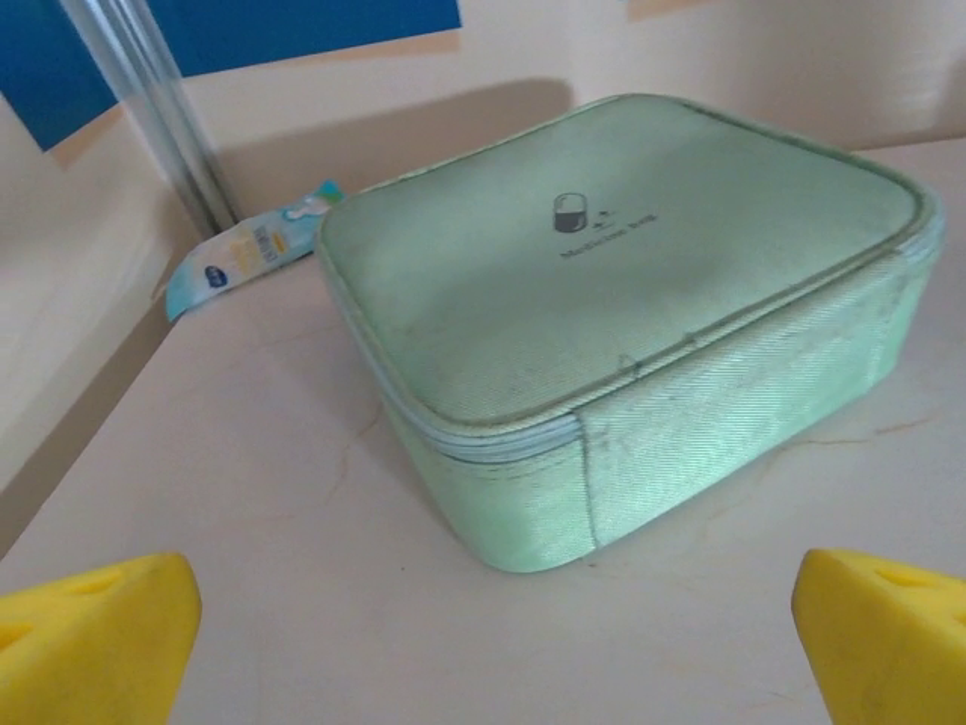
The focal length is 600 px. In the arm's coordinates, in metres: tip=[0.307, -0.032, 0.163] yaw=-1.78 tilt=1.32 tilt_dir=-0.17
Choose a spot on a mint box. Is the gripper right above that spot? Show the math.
Mint box: pixel (604, 302)
Where the gripper would land: below the image
Gap right in the image: about 0.039 m
Gap up in the image: about 0.152 m
Image right, in the arm's axes = (cos(yaw), sin(yaw)) = (cos(-1.78), sin(-1.78)) = (-0.208, -0.978)
Image up, in the arm's axes = (-sin(yaw), cos(yaw)) = (0.978, -0.208)
Move = gap right * image right + gap up * image up = 0.039 * (-0.208, -0.978) + 0.152 * (0.978, -0.208) = (0.141, -0.070) m
Goal = tip + move = (0.307, -0.032) + (0.141, -0.070) = (0.448, -0.102) m
Length of the move = sqrt(0.141^2 + (-0.070)^2) = 0.157 m
Lined up (within 0.02 m)? 0.157 >= 0.02, so no
